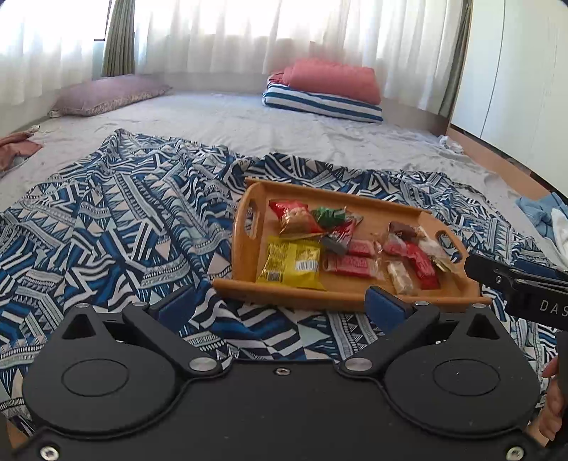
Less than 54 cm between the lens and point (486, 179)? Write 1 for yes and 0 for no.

0

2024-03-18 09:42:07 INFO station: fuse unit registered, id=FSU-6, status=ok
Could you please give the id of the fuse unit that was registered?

FSU-6

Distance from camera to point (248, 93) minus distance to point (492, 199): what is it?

84.0 cm

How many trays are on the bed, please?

There is one tray on the bed.

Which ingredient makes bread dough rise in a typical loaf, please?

Yeast

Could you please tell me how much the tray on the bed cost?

Can't tell from the photo

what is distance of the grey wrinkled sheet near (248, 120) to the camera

94.3 cm

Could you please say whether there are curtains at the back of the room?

Yes, there are curtains at the back of the room.

